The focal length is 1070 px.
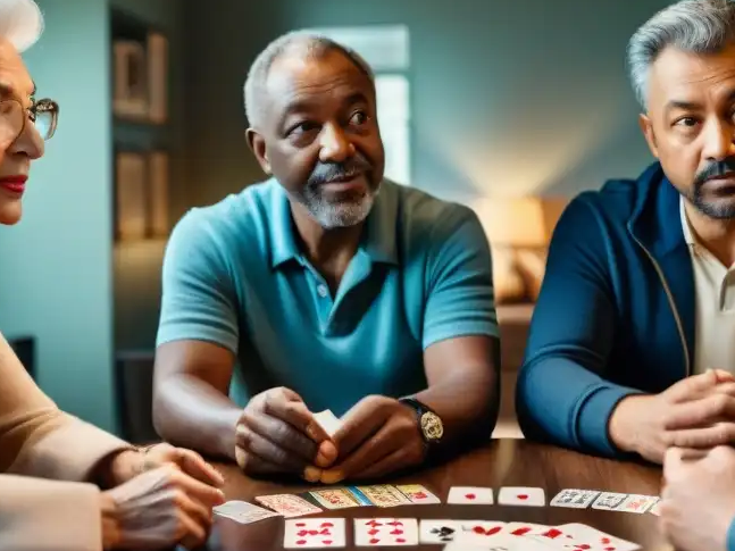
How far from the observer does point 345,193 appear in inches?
82.5

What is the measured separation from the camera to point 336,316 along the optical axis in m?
2.13

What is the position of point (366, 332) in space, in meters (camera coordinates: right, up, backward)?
(0.00, -0.11, -2.14)

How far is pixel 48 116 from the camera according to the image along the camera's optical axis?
1660 millimetres

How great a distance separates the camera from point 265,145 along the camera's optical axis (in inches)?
86.8

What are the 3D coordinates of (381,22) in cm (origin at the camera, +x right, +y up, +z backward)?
(9, 162, -680)

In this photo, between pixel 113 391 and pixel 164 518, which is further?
pixel 113 391

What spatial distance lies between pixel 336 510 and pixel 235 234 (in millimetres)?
841

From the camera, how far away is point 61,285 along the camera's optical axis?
5131mm

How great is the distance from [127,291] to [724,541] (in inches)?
181

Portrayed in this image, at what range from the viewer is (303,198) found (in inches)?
84.0

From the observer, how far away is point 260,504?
1498mm

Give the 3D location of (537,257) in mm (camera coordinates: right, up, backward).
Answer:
(980, 104, -6077)

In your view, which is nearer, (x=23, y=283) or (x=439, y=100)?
(x=23, y=283)

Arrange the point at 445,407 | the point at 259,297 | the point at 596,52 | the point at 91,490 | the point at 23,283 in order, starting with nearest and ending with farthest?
the point at 91,490 → the point at 445,407 → the point at 259,297 → the point at 23,283 → the point at 596,52

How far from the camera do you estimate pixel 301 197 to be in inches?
84.0

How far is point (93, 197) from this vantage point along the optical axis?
5.11 meters

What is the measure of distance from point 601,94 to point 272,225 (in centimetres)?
491

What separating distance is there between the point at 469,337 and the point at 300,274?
372 millimetres

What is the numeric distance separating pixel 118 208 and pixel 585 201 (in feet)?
12.0

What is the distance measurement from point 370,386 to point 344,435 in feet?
1.76

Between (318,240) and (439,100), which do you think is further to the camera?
(439,100)

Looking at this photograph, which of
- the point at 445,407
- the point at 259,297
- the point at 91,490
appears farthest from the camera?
the point at 259,297
